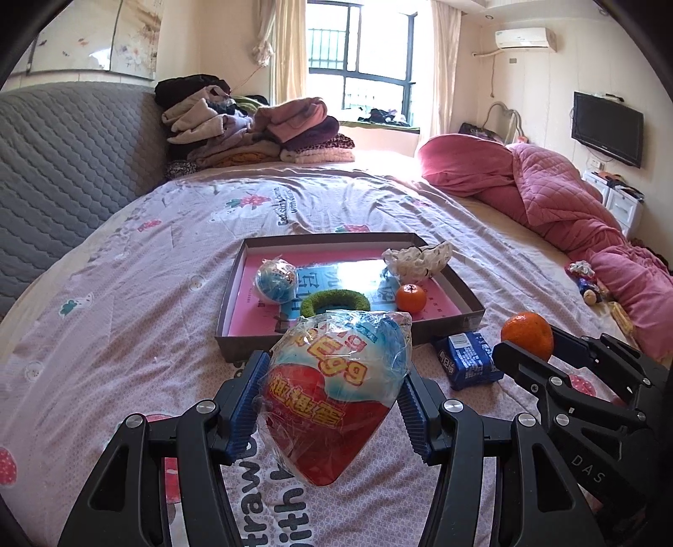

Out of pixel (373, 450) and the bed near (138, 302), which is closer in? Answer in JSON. {"answer": "pixel (373, 450)"}
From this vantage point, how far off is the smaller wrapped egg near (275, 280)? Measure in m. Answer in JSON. {"answer_m": 0.280}
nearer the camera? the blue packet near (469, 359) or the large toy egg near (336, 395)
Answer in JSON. {"answer": "large toy egg"}
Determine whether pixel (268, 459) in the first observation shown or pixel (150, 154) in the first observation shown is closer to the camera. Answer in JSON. {"answer": "pixel (268, 459) in the first observation shown"}
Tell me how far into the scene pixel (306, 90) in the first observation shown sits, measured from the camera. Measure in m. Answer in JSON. {"answer_m": 2.032}
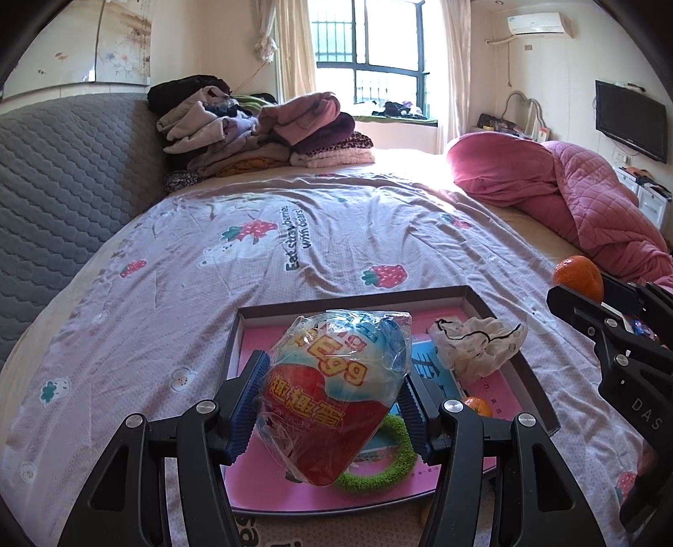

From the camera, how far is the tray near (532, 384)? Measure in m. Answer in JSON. {"answer_m": 0.190}
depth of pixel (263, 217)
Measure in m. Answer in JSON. {"answer_m": 0.551}
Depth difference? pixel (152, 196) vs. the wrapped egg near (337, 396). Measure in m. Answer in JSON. {"answer_m": 0.780}
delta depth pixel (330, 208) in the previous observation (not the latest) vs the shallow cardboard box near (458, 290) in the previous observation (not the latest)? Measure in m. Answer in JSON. {"answer_m": 0.270}
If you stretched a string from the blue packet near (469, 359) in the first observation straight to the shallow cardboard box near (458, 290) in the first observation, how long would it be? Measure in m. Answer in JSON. {"answer_m": 0.129}
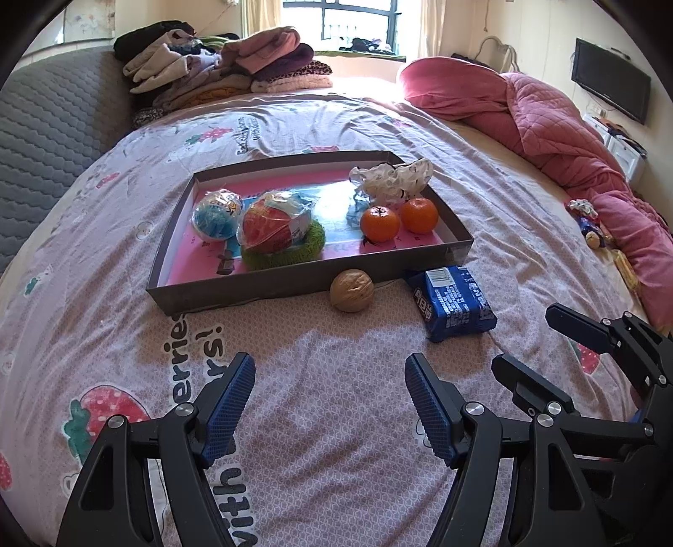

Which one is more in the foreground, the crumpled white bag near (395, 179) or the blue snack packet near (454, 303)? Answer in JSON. {"answer": "blue snack packet"}
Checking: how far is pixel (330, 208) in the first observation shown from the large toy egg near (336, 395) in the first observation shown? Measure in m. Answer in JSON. {"answer_m": 0.565}
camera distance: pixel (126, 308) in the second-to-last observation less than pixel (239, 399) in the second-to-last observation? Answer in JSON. {"answer": false}
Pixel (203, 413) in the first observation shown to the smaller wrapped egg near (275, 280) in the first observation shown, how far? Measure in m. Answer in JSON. {"answer_m": 0.219}
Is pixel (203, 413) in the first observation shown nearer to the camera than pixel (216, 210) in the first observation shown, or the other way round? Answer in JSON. {"answer": "pixel (203, 413) in the first observation shown"}
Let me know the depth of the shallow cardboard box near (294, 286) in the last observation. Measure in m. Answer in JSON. {"answer_m": 0.208}
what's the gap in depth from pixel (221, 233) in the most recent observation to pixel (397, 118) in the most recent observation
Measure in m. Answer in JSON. {"answer_m": 0.329}
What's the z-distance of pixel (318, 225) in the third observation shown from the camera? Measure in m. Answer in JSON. {"answer_m": 0.232}
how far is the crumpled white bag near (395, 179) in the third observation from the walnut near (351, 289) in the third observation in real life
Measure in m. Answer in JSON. {"answer_m": 0.142}
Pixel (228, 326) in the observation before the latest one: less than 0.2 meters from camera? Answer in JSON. {"answer": false}
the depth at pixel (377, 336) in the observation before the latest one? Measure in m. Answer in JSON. {"answer_m": 0.090}
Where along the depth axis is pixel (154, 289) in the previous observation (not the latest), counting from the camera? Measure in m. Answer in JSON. {"answer_m": 0.363}
